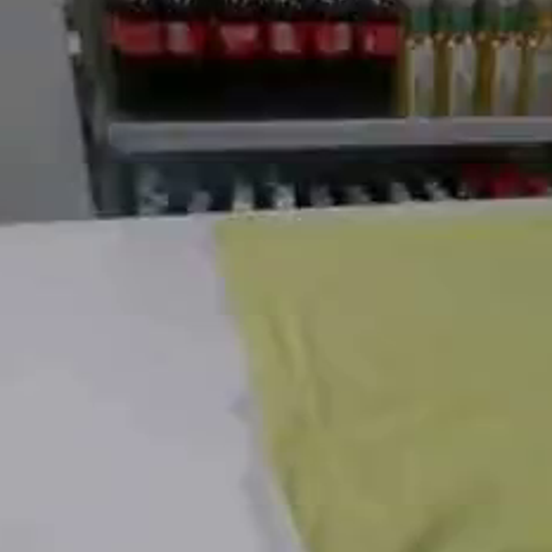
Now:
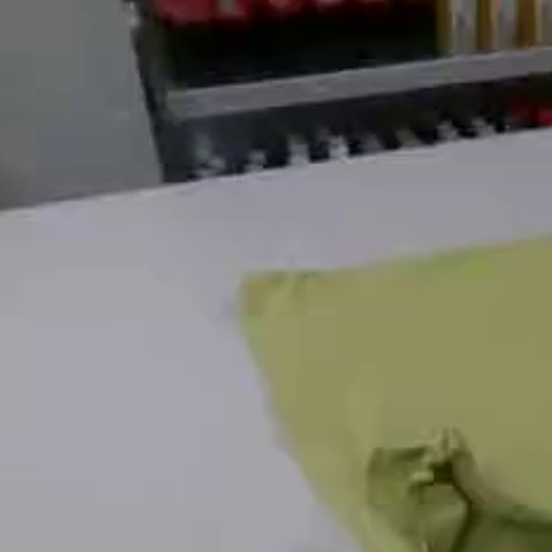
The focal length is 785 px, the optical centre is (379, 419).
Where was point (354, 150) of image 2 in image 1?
[301, 201]
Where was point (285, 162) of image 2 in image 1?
[230, 206]
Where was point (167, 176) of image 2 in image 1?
[100, 207]
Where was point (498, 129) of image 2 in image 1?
[452, 194]
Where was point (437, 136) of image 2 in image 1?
[388, 195]
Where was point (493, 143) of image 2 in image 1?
[418, 210]
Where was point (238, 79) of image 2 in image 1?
[184, 118]
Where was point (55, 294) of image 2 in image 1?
out of view
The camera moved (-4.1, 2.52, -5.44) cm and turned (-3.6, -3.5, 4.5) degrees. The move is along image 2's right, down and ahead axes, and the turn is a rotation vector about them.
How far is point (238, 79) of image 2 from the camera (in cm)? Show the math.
In image 1: (184, 118)
Lens distortion: small
Corrected for the turn = (184, 118) rotated by (3.6, 3.5, -4.5) degrees = (205, 80)
Disparity in x = 205 - 238 = -33 px
Pixels from centre = 205 - 379 = -174 px
Depth = (focal length * move right - pixels from centre * move ahead) / disparity = (785 * (-4.1) - (-174) * (-5.44)) / (-33) = (-3218.5 - 946.56) / (-33) = -4165.06 / (-33) = 126.2 cm
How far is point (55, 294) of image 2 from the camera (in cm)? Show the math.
In image 1: out of view, so can't triangulate
Depth: about 44.9 cm
